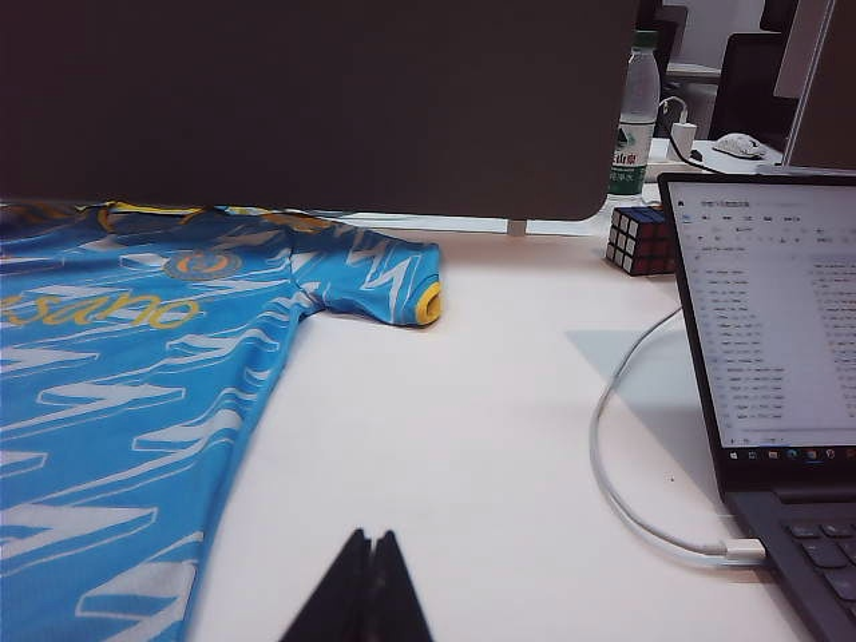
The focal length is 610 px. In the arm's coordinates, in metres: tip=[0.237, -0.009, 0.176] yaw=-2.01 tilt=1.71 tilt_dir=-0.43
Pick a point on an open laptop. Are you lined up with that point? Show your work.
Open laptop: pixel (776, 336)
Spot straight below the gripper: below the picture
Offset right in the picture ~ 0.208 m
Offset up in the picture ~ 0.259 m
Picture right, in the arm's axes = (cos(yaw), sin(yaw)) = (cos(-2.01), sin(-2.01)) = (-0.425, -0.905)
Picture up, in the arm's axes = (-sin(yaw), cos(yaw)) = (0.905, -0.425)
Move = offset right * picture right + offset up * picture up = 0.208 * (-0.425, -0.905) + 0.259 * (0.905, -0.425) = (0.146, -0.298) m
Target = tip + move = (0.237, -0.009) + (0.146, -0.298) = (0.383, -0.307) m
Length of the move = sqrt(0.146**2 + (-0.298)**2) = 0.332 m
Lined up (within 0.02 m)? 0.332 >= 0.02, so no
